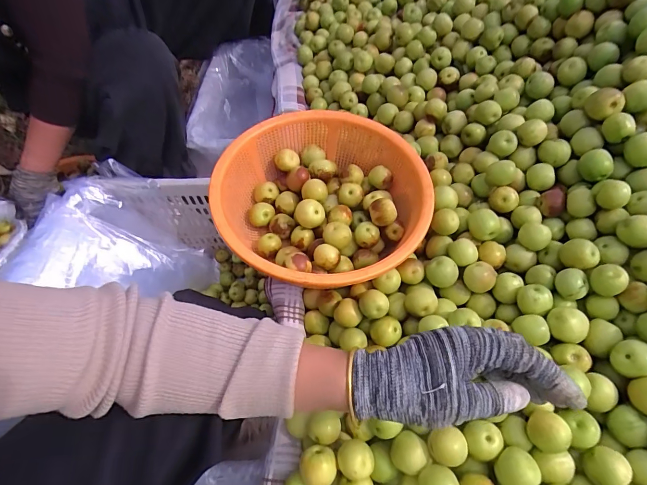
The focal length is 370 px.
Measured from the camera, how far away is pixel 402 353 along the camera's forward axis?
0.266 metres

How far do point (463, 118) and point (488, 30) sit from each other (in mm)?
169

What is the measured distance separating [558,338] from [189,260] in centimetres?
75.2

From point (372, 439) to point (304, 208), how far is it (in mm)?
268

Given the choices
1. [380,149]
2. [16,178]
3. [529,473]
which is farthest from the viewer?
[16,178]

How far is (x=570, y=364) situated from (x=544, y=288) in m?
0.077

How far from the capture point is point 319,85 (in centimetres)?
68.7

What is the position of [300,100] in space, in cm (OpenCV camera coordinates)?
(-4.3, -26.2, 69.1)

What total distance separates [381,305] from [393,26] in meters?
0.533

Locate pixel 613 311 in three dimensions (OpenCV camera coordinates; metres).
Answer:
(0.298, 0.071, 0.385)

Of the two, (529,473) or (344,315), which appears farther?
(344,315)

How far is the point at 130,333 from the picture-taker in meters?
0.279

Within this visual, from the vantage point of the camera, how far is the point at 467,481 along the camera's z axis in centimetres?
32.0

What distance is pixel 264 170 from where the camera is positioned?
22.23 inches

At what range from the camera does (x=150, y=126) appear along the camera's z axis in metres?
0.767

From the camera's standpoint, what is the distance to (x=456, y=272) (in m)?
0.423

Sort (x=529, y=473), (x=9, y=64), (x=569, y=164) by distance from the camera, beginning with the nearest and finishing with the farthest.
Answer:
(x=529, y=473) → (x=569, y=164) → (x=9, y=64)

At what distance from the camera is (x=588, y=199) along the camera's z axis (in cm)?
41.9

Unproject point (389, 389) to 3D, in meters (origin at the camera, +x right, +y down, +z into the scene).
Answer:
(0.044, 0.099, 0.254)

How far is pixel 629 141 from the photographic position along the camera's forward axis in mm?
419

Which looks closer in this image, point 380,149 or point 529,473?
point 529,473

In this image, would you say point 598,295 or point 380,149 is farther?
point 380,149

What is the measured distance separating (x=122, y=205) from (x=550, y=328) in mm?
818
